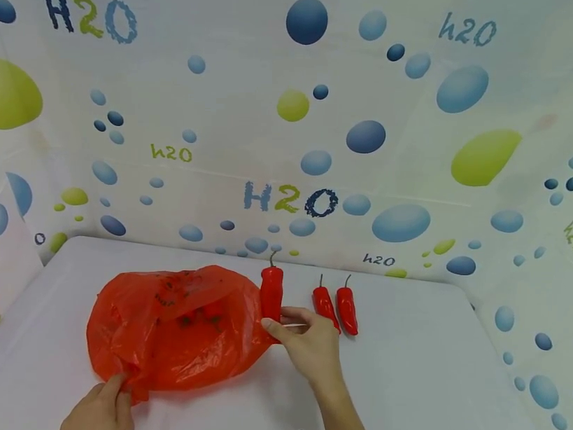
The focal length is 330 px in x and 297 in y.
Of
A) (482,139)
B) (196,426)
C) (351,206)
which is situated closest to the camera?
(196,426)

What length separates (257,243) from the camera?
32.09 inches

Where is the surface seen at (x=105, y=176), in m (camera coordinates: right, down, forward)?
(-0.374, -0.089, 0.678)

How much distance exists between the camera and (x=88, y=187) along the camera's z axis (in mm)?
716

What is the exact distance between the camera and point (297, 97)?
547 mm

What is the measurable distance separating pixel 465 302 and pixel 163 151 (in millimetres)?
815

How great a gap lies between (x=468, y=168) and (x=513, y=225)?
22.3cm

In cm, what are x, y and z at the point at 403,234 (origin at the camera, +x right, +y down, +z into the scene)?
(26.9, 4.9, 78.5)

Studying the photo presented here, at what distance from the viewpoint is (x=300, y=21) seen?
47.0cm

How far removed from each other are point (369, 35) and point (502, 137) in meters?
0.312

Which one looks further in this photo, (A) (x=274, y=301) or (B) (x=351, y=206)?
(B) (x=351, y=206)

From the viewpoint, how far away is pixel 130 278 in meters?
0.580

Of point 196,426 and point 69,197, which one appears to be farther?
point 69,197

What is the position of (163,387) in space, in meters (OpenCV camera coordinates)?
(-0.207, 0.322, 0.550)

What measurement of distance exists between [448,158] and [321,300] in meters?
0.407

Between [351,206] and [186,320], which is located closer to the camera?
[186,320]

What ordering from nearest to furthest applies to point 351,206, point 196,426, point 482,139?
point 196,426 < point 482,139 < point 351,206

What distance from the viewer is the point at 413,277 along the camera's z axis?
0.907 metres

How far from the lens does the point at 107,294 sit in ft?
1.856

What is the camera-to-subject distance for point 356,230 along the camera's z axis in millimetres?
776

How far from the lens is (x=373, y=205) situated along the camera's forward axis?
0.719 m

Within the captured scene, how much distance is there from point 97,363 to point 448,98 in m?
0.741

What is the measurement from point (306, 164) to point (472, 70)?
0.303 m
